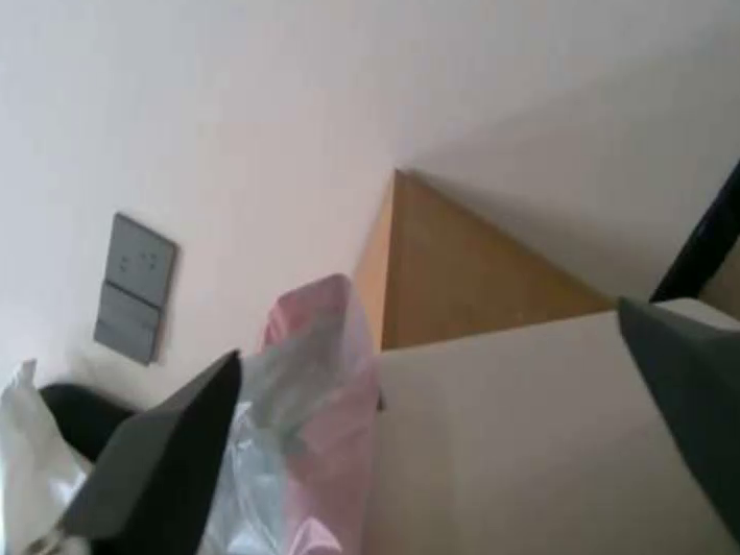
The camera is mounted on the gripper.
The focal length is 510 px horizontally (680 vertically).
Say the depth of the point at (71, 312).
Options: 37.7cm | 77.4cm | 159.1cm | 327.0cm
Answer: 77.4cm
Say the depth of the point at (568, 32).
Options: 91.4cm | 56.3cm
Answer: 56.3cm
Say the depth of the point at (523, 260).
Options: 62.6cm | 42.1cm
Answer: 62.6cm
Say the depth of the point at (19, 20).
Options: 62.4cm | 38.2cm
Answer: 62.4cm
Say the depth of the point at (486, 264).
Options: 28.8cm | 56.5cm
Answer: 56.5cm
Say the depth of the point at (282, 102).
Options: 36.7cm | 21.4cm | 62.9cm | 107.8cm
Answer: 62.9cm
